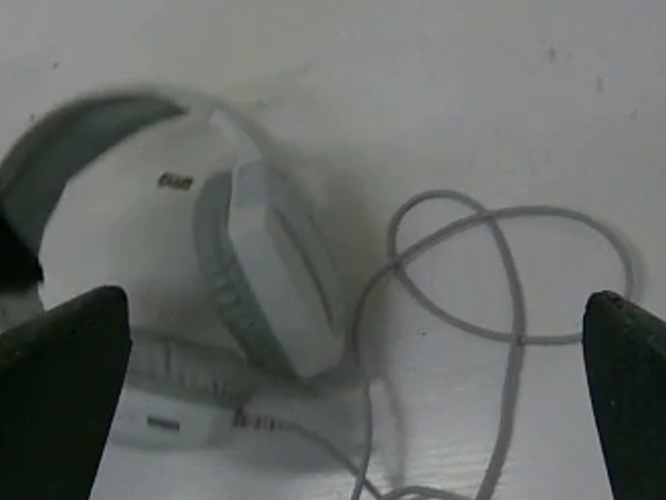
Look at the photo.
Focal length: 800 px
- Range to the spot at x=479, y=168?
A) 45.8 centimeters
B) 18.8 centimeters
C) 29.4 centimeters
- A)
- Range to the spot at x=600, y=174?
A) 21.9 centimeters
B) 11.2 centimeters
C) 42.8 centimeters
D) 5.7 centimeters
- C)
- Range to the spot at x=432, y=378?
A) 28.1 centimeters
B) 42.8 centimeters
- B)
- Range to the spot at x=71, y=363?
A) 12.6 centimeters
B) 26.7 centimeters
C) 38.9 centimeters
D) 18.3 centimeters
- A)
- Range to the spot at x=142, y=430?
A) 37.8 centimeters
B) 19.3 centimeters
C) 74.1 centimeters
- A)
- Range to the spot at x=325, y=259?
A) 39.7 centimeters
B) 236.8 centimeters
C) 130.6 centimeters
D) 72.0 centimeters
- A)
